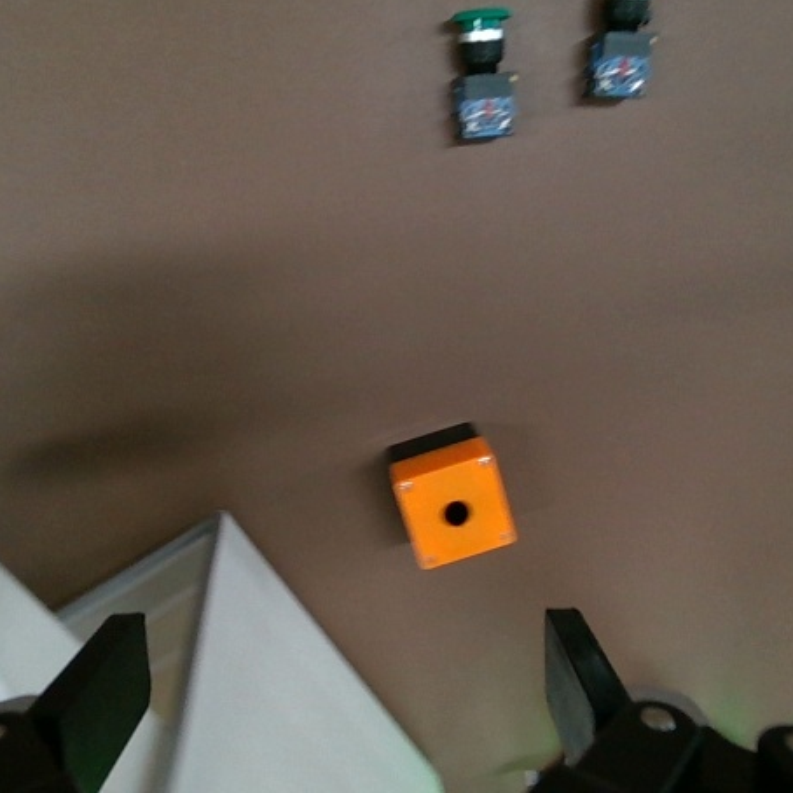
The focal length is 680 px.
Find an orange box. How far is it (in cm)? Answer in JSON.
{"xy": [448, 486], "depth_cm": 48.7}
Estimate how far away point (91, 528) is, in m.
0.537
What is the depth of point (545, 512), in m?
0.575
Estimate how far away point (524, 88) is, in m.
0.464
